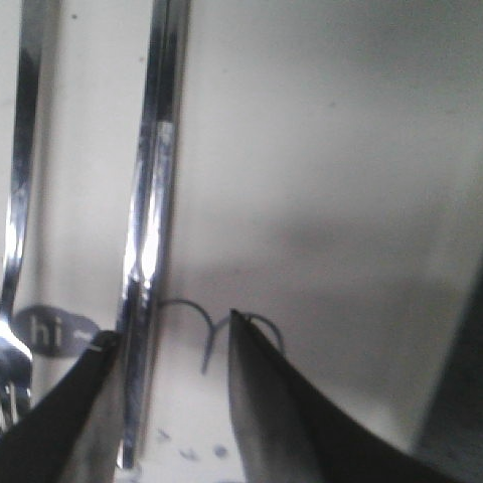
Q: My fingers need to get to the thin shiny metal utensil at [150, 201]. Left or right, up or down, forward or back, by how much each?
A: It's 0.9 cm to the left, 2.6 cm up and 4.7 cm forward.
